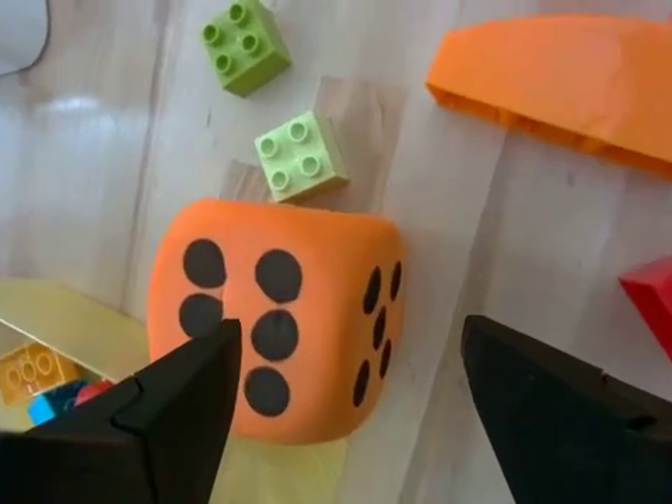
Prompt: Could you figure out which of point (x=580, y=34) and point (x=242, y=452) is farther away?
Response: Point (x=242, y=452).

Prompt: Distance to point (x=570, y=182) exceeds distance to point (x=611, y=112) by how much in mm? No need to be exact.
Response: 34 mm.

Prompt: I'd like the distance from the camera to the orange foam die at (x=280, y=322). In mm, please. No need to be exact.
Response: 141 mm.

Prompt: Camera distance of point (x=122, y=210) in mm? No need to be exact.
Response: 264 mm.

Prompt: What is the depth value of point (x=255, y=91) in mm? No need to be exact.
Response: 228 mm.

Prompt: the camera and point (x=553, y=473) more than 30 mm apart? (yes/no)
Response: Yes.

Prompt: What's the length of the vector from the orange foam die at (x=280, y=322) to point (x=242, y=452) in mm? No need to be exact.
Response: 140 mm.

